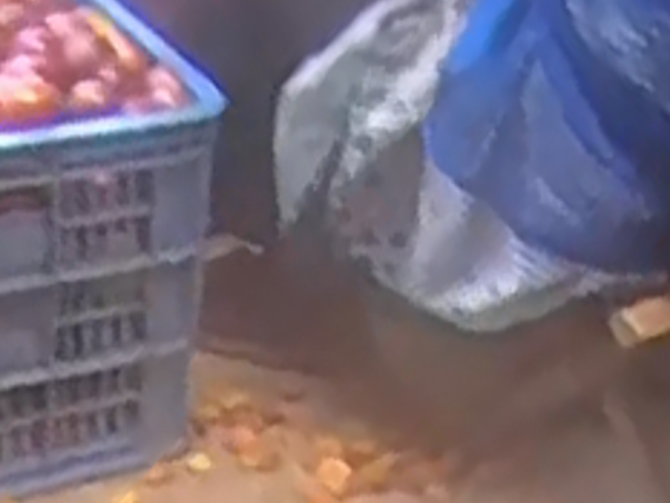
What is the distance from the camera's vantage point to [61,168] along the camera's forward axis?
1279mm

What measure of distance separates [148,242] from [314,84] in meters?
0.174

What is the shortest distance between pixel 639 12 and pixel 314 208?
0.333m

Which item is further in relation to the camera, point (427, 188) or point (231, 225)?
point (231, 225)

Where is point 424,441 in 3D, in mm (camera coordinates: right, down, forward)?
(80, 169, 1586)

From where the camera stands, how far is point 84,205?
1306 millimetres

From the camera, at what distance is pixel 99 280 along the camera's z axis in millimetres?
1351

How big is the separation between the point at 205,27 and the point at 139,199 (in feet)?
0.585

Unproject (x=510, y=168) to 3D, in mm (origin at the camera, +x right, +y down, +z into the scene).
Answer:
(123, -58, 1244)

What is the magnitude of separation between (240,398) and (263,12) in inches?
14.27

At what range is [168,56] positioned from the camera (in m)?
1.373

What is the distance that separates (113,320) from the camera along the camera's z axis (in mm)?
1379

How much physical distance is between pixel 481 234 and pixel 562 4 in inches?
7.32

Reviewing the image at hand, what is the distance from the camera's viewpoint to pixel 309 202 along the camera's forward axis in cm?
136.0

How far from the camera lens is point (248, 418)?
5.022 feet

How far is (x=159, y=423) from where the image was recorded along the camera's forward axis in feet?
4.703

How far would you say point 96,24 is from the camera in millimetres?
1376

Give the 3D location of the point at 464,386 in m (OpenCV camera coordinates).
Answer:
(0.111, 0.116, 1.527)

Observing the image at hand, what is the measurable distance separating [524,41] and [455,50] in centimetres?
5.6
